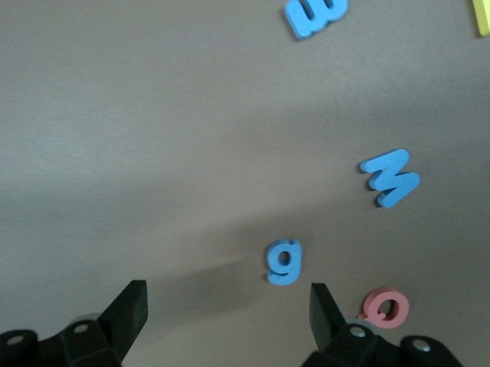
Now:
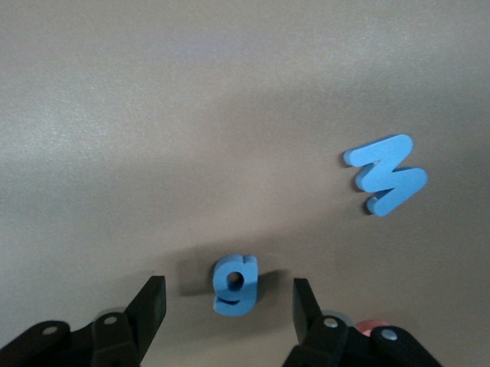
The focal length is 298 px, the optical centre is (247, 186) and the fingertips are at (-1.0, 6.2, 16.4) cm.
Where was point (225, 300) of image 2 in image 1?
[277, 273]
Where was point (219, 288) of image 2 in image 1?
[273, 264]
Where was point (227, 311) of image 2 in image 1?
[279, 281]
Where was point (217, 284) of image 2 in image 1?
[271, 261]
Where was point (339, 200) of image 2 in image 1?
[357, 197]
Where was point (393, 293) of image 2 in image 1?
[399, 266]
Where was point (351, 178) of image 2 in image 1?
[366, 181]
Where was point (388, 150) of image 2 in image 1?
[392, 160]
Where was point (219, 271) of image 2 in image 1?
[272, 252]
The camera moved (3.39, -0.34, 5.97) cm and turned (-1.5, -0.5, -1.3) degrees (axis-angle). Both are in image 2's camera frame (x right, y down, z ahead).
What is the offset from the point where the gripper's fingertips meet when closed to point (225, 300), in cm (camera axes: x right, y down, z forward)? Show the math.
Match in image 1: (277, 273)
Lens distortion: small
With the camera's turn undone = (277, 273) rotated by (1.5, 0.5, 1.3) degrees = (278, 265)
Disparity in x = 278 - 225 = 53 px
Pixels from centre = 278 - 247 = 31 px
Depth = (focal length * move right - pixels from centre * move ahead) / disparity = (298 * 3.39 - 31 * 5.97) / 53 = (1010.22 - 185.07) / 53 = 825.15 / 53 = 15.6 cm
Right of the camera = (x - centre x) * depth / focal length = (225 - 247) * 15.6 / 298 = -1.2 cm
Down from the camera = (y - centre y) * depth / focal length = (300 - 186) * 15.6 / 298 = 6.0 cm
Offset = (right, down, depth) - fingertips = (-1.2, 6.0, 15.6) - (-1.0, 6.2, 16.4) = (-0.2, -0.2, -0.8) cm
Would the fingertips close on that exact spot? yes
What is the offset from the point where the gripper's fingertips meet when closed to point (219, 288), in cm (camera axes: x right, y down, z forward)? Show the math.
Match in image 1: (273, 264)
Lens distortion: small
With the camera's turn undone = (273, 264) rotated by (1.5, 0.5, 1.3) degrees = (274, 256)
Disparity in x = 274 - 219 = 55 px
Pixels from centre = 274 - 247 = 27 px
Depth = (focal length * move right - pixels from centre * move ahead) / disparity = (298 * 3.39 - 27 * 5.97) / 55 = (1010.22 - 161.19) / 55 = 849.03 / 55 = 15.4 cm
Right of the camera = (x - centre x) * depth / focal length = (219 - 247) * 15.4 / 298 = -1.4 cm
Down from the camera = (y - centre y) * depth / focal length = (288 - 186) * 15.4 / 298 = 5.3 cm
Offset = (right, down, depth) - fingertips = (-1.4, 5.3, 15.4) - (-1.0, 6.2, 16.4) = (-0.4, -0.9, -1.0) cm
Would the fingertips close on that exact spot? maybe
